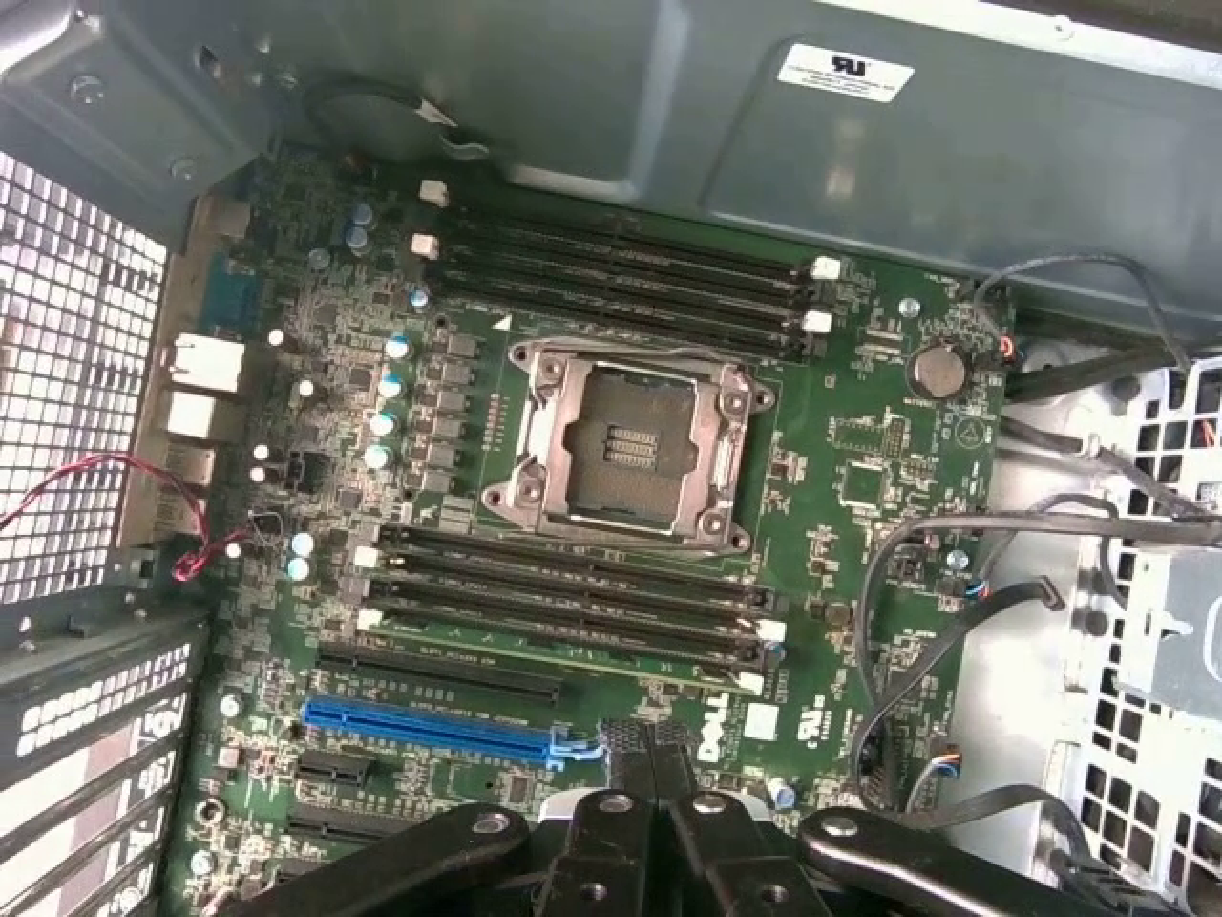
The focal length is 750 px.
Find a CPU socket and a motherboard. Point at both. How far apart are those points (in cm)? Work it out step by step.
CPU socket: pixel (634, 430), depth ≈ 28.9 cm
Motherboard: pixel (579, 457), depth ≈ 28.6 cm
Gap across the image ≈ 2.3 cm
Depth gap = 28.9 - 28.6 = 0.3 cm
Straight-line distance = √(gap across the image² + depth gap²) = √(2.3² + 0.3²) = 2.3 cm
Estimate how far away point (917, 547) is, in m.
0.293
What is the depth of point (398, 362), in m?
0.286
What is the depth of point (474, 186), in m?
0.287
